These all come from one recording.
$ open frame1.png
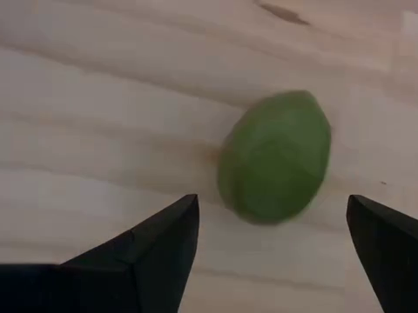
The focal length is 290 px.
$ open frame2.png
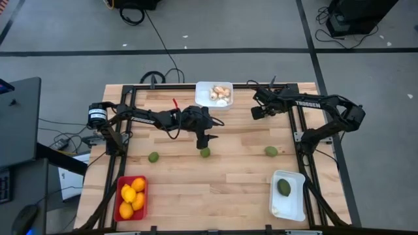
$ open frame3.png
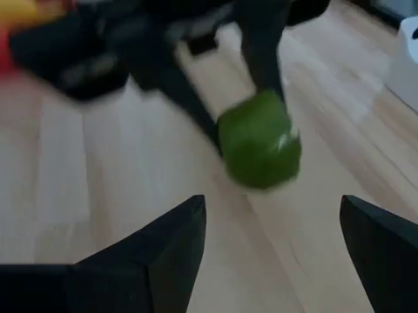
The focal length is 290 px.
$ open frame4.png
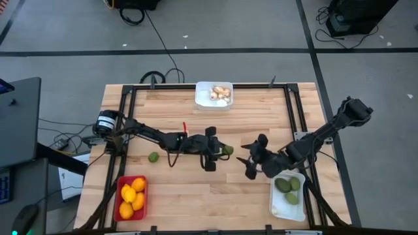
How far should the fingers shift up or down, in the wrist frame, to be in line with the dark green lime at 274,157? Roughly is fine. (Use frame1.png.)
up by 18 millimeters
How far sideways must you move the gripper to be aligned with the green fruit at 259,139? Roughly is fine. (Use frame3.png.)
left by 7 millimeters
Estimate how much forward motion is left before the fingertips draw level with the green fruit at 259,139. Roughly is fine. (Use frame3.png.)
34 millimeters
